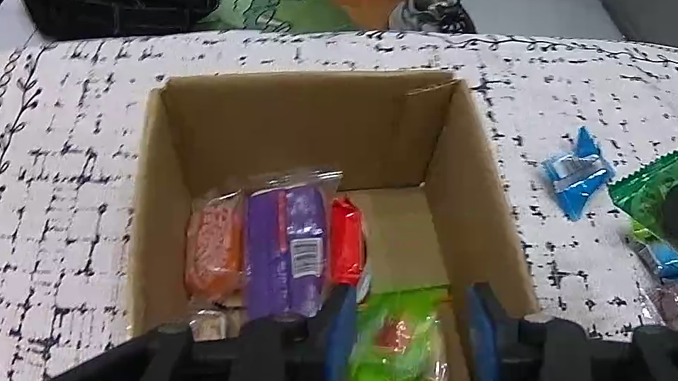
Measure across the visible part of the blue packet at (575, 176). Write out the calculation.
Real size ≈ 4.2 cm
Opposite edges: (556, 195), (601, 153)
Size in the image = √((601 − 556)² + (195 − 153)²) = 62 px
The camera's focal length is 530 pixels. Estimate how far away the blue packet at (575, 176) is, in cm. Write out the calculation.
Depth = focal length × real size / size in the image = 530 × 4.2 / 62 = 35.9 cm
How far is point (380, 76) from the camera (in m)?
0.258
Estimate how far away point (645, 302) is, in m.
0.315
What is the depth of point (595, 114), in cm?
41.2
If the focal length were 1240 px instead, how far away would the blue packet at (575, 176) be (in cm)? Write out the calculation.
Depth = focal length × real size / size in the image = 1240 × 4.2 / 62 = 84.0 cm
